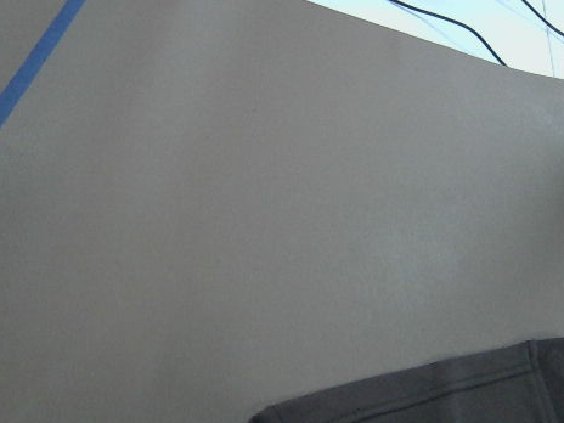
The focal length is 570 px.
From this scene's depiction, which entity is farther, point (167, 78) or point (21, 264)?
point (167, 78)

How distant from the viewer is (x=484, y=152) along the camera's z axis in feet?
1.152

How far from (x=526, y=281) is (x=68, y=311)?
9.00 inches

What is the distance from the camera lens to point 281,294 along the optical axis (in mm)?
263

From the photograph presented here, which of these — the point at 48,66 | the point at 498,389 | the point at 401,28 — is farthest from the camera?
the point at 401,28

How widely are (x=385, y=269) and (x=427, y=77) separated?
157 mm

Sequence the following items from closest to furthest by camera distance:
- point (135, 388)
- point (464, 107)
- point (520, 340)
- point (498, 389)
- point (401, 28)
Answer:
1. point (135, 388)
2. point (498, 389)
3. point (520, 340)
4. point (464, 107)
5. point (401, 28)

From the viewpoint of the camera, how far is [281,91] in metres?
0.340

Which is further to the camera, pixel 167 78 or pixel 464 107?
pixel 464 107

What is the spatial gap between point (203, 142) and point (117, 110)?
0.049 meters

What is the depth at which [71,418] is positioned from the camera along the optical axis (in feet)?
0.692

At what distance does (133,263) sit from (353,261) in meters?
0.107

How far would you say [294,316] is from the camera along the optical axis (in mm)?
258

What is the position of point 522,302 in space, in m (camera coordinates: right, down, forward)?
(0.123, 0.047, 0.293)

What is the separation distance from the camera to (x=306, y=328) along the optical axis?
10.07 inches

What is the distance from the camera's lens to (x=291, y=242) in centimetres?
28.1

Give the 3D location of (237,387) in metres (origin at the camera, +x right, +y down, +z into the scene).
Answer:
(-0.019, 0.074, 0.233)

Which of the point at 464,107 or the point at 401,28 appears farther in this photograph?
the point at 401,28

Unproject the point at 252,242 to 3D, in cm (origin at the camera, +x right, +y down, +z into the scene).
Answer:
(-1.5, 1.5, 27.5)

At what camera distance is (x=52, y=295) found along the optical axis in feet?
0.777

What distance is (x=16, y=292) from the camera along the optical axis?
23.4cm

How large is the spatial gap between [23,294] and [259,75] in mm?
187
